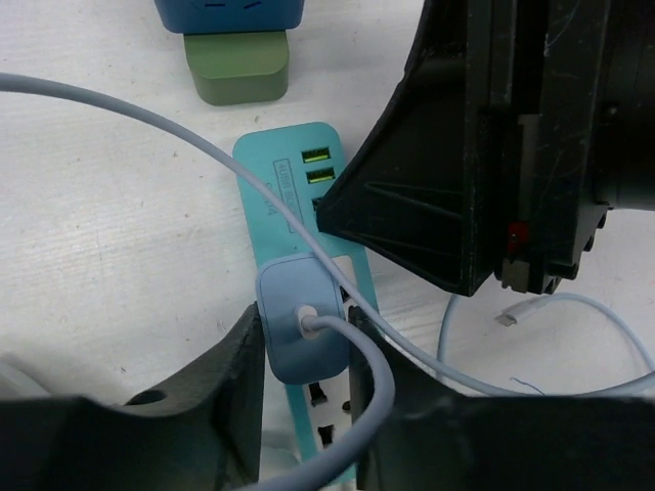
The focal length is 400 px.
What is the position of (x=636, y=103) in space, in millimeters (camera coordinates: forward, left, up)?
(81, -62, 30)

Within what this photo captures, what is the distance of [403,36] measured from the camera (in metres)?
0.219

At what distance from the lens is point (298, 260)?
5.42 inches

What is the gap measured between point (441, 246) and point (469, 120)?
0.046m

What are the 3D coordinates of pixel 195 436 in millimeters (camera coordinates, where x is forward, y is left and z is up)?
(64, 23, -31)

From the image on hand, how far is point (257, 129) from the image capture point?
203 mm

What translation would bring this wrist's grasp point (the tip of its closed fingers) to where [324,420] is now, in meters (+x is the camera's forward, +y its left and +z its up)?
(0.022, -0.004, -0.049)

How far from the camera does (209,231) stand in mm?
197

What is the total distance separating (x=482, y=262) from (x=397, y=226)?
0.035 meters

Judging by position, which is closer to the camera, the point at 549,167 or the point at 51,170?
the point at 549,167

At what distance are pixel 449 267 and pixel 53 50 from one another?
0.683 feet

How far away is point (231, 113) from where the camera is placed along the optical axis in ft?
0.660

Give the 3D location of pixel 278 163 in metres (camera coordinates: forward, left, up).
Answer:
(0.174, 0.024, 0.037)

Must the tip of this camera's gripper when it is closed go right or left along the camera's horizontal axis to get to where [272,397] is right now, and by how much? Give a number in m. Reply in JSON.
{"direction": "left", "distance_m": 0.022}

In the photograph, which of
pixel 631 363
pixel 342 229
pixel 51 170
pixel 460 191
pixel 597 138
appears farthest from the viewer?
pixel 631 363

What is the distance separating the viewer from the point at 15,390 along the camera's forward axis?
0.588ft

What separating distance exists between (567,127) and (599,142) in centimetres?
1.1

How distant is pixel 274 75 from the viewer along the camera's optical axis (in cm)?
18.0

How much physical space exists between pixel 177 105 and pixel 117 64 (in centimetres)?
3.5

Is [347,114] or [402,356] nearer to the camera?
[402,356]

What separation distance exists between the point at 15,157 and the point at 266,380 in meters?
0.158

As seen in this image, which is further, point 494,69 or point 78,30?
point 78,30

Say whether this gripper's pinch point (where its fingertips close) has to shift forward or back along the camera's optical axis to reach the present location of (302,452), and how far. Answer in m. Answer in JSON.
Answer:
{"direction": "forward", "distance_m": 0.023}

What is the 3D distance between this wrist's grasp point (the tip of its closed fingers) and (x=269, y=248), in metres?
0.039

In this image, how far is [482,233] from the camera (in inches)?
4.36

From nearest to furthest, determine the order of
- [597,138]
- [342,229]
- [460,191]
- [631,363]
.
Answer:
[597,138] → [460,191] → [342,229] → [631,363]

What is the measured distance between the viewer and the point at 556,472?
30 millimetres
